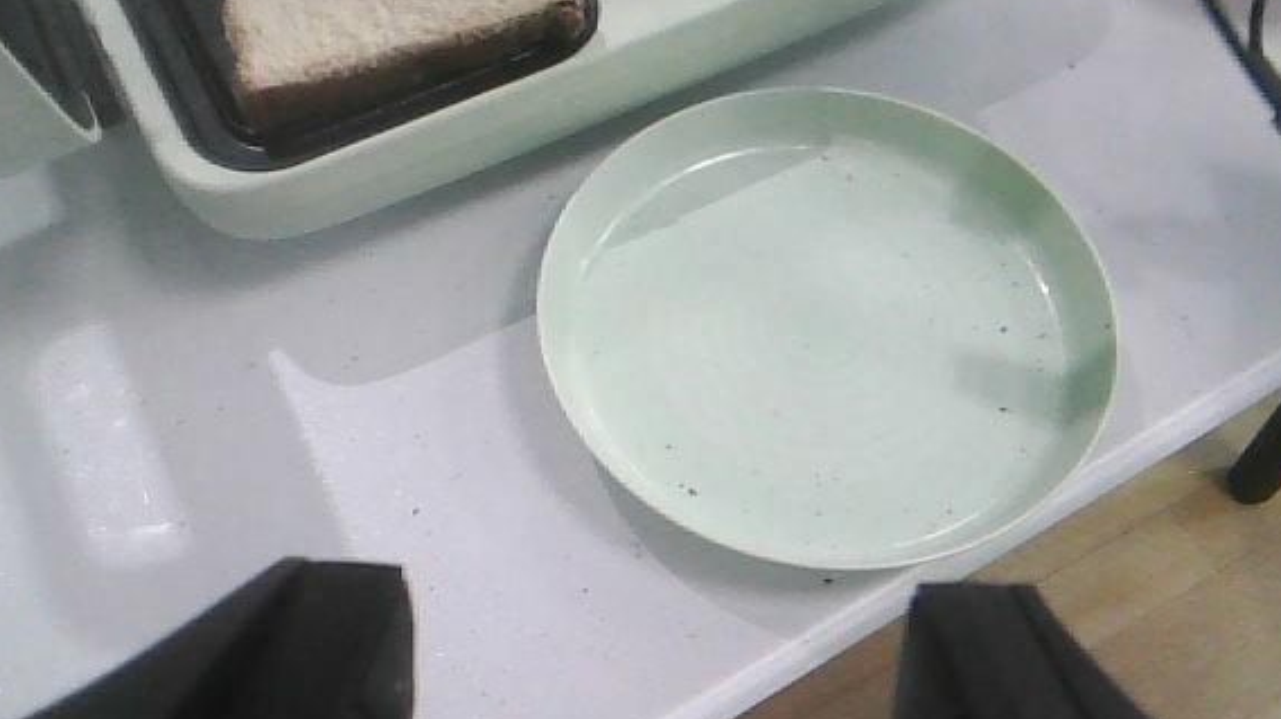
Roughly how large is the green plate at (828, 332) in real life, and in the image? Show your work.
Real size ≈ 18.4 cm
Opposite edges: (540, 329), (1112, 329)
Size in the image = 1112 − 540 = 572 px
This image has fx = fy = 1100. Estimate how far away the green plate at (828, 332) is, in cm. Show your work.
Depth = focal length × real size / size in the image = 1100 × 18.4 / 572 = 35.4 cm
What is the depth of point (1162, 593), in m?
1.17
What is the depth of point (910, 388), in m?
0.36
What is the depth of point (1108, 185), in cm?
41.1
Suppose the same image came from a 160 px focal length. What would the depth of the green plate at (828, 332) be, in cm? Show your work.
Depth = focal length × real size / size in the image = 160 × 18.4 / 572 = 5.1 cm
